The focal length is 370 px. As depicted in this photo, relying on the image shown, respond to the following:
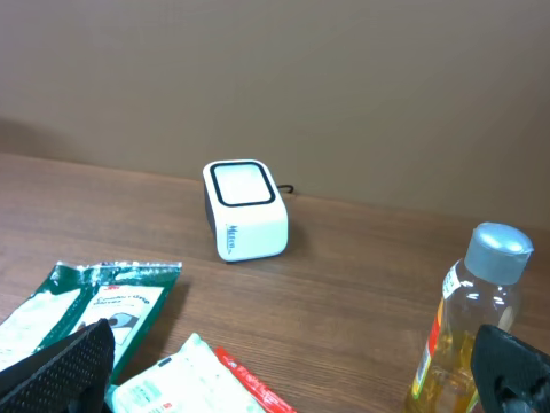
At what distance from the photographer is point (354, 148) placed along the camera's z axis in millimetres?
590

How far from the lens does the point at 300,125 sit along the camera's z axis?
0.59 meters

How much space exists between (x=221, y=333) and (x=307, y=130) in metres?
0.36

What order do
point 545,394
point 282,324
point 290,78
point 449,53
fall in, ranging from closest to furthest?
point 545,394
point 282,324
point 449,53
point 290,78

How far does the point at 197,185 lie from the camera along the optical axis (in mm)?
653

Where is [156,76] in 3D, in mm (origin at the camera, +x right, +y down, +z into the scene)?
(-192, -212, 613)

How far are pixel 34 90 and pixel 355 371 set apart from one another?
0.70 m

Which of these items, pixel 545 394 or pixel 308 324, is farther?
pixel 308 324

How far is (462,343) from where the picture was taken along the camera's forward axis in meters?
0.22

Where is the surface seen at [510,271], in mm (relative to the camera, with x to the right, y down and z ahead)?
(133, 37, 202)

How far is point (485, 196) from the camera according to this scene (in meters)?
0.57

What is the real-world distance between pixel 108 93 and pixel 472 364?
0.69m

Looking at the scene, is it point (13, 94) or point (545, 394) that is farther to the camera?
point (13, 94)

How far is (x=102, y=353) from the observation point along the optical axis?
0.09m

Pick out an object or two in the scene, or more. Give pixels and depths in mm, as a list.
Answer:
- scanner (244, 209): 442 mm
- bottle (469, 321): 216 mm

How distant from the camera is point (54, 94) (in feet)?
2.19

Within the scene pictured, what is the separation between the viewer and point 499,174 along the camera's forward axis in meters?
0.56

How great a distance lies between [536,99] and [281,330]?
47.5 centimetres
